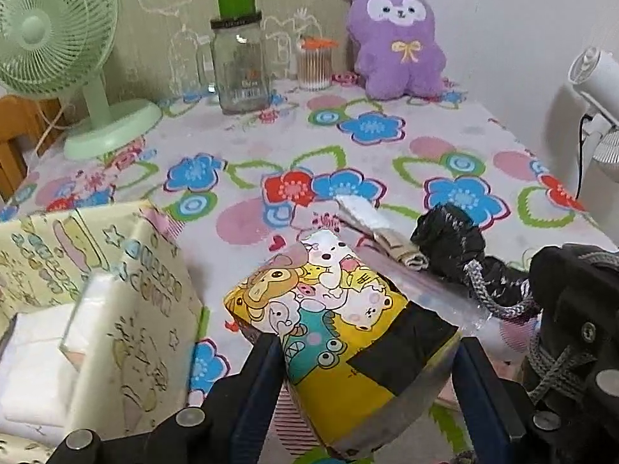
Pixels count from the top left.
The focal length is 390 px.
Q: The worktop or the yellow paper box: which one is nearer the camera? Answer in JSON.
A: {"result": "yellow paper box"}
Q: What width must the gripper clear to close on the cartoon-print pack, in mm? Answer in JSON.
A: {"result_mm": 46}
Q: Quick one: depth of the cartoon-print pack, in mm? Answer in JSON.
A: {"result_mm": 113}
